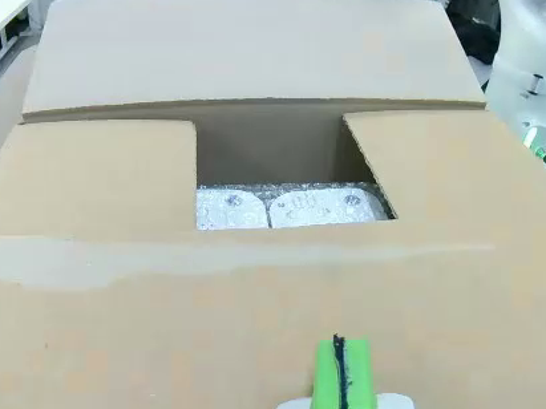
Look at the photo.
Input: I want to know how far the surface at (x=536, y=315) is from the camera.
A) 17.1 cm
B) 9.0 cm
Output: A) 17.1 cm
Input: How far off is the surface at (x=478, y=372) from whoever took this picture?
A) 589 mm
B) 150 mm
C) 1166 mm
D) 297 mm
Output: B) 150 mm
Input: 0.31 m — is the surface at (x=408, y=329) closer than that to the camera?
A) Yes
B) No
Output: A) Yes
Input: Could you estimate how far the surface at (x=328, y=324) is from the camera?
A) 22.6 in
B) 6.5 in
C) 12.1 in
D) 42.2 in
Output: B) 6.5 in
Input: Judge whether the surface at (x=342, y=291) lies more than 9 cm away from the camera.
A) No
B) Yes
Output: B) Yes
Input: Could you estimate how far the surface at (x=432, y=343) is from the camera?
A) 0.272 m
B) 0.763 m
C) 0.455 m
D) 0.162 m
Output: D) 0.162 m
